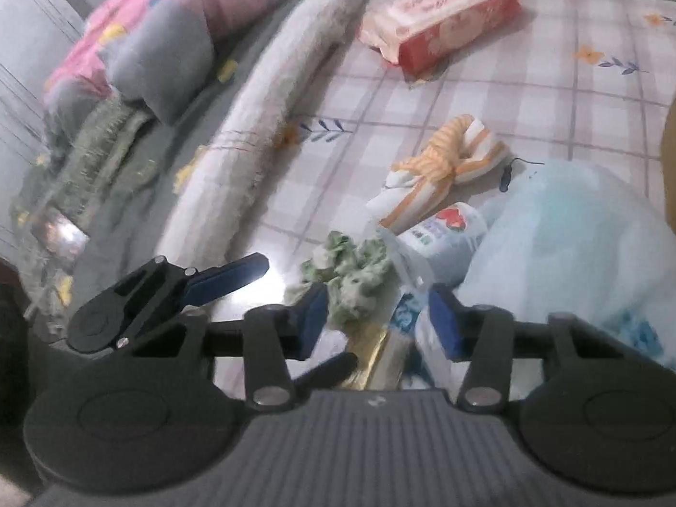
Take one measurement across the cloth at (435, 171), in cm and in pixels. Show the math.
Real size ≈ 12.6 cm
Edges: (375, 218), (489, 130)
Size in the image = √((489 − 375)² + (218 − 130)²) = 144 px
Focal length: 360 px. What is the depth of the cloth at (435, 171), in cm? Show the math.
Depth = focal length × real size / size in the image = 360 × 12.6 / 144 = 31.5 cm
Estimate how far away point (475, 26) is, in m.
0.378
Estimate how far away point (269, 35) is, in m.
0.525
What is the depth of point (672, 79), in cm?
27.4
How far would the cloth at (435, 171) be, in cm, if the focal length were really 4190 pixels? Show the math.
Depth = focal length × real size / size in the image = 4190 × 12.6 / 144 = 366.6 cm
